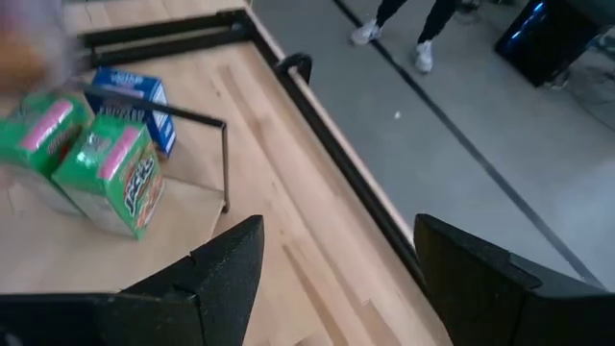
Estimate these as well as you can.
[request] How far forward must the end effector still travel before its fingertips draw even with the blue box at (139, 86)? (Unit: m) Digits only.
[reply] 0.276
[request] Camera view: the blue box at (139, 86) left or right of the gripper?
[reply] left
